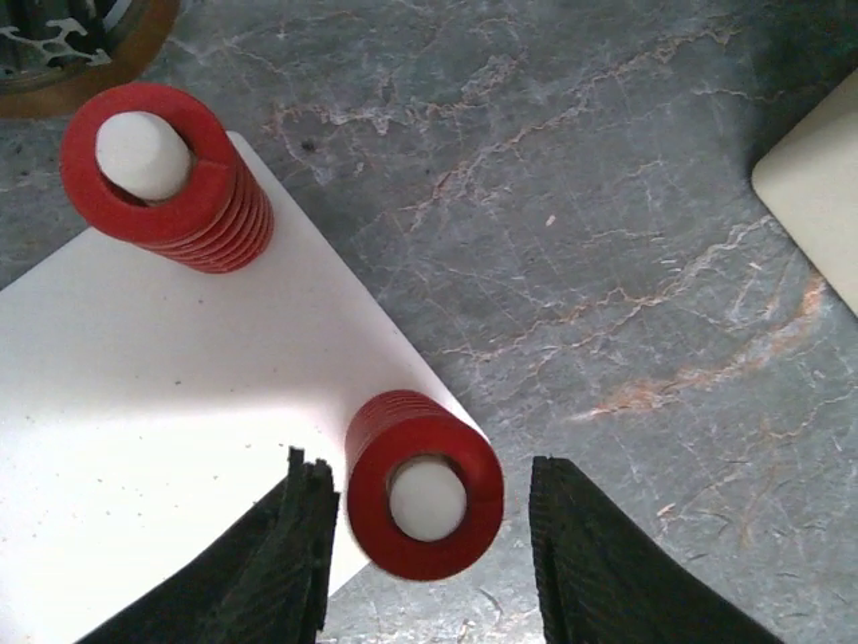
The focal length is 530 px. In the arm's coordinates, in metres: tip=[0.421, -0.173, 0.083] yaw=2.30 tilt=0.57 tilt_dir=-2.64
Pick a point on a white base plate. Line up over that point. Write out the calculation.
White base plate: pixel (149, 389)
Where the gripper would land: (441, 511)
Offset right in the picture ≈ -0.073 m
Offset up in the picture ≈ 0.022 m
Picture right, in the arm's axes = (cos(yaw), sin(yaw)) = (cos(2.30), sin(2.30)) = (-0.666, 0.746)
Picture up, in the arm's axes = (-sin(yaw), cos(yaw)) = (-0.746, -0.666)
Move = offset right * picture right + offset up * picture up = -0.073 * (-0.666, 0.746) + 0.022 * (-0.746, -0.666) = (0.032, -0.069) m
New position = tip + move = (0.421, -0.173) + (0.032, -0.069) = (0.453, -0.242) m
Length of the move = sqrt(0.032^2 + (-0.069)^2) = 0.076 m
Already lined up (within 0.02 m)? 0.076 >= 0.02, so no
